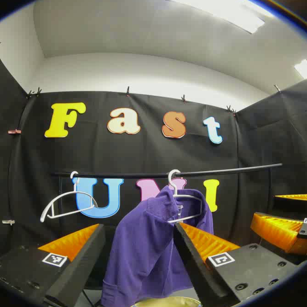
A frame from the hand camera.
1. Tell me the distance between the camera and the black rail located at (222,171). Tell me briefly.
About 457 millimetres.
2. I need to know which is nearer the camera, the spot at pixel (154,62) or the purple jacket located at (139,259). Tell me briefly.
The purple jacket located at (139,259) is the nearer one.
3. quick q: the spot at pixel (160,82) farther from cam than the spot at pixel (165,202)?
Yes.
4. Let me know the depth of the spot at pixel (37,76). Tell me briefly.
Around 1253 millimetres.
5. How far is the black rail located at (222,171) to the purple jacket located at (139,259)? Tell me briefly.
They're about 416 millimetres apart.
6. Do you think the spot at pixel (119,235) or the spot at pixel (148,103) is closer to the camera? Tell me briefly.
It's the spot at pixel (119,235).
7. Estimate the camera's range to the spot at pixel (58,244). Tell me briefly.
Roughly 81 millimetres.
